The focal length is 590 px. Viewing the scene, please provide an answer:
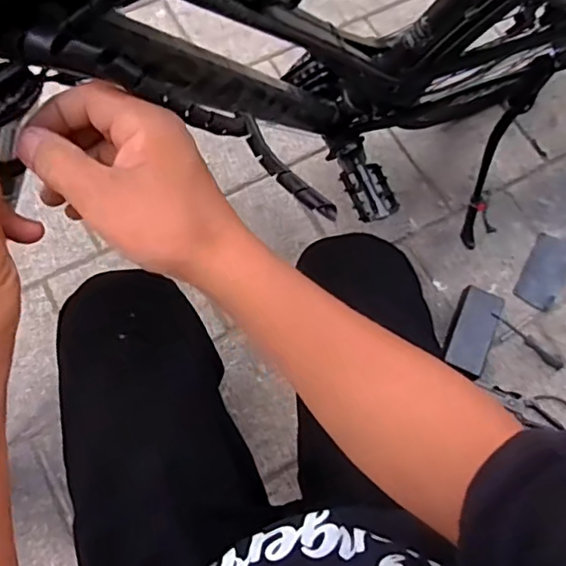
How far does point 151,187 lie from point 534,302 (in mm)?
978

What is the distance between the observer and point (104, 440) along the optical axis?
18.65 inches

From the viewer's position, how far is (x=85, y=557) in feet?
1.536

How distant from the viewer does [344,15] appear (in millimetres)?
1364

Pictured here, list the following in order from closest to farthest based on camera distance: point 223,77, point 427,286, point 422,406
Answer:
1. point 422,406
2. point 223,77
3. point 427,286

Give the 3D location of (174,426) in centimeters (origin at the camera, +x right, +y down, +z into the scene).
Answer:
(-9.4, 12.4, 49.9)

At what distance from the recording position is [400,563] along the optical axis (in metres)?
0.426

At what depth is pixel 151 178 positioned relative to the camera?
1.055 feet

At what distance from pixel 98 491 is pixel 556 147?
123.0 centimetres

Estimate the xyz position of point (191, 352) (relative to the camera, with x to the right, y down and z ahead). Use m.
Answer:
(-0.086, 0.065, 0.546)

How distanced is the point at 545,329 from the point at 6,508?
39.76 inches

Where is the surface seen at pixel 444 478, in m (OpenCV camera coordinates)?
(0.098, 0.120, 0.360)

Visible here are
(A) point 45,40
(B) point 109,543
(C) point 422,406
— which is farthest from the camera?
(B) point 109,543

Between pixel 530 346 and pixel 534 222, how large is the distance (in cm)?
26.5

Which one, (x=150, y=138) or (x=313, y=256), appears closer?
(x=150, y=138)

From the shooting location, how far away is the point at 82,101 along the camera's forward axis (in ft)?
1.112

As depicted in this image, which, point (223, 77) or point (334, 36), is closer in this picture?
point (223, 77)

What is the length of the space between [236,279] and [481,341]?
828 millimetres

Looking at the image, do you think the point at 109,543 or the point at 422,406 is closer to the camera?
the point at 422,406

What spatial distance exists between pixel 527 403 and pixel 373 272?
557 mm

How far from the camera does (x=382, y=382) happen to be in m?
0.356

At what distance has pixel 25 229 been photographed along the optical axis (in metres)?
0.330

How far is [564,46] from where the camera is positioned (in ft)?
2.861
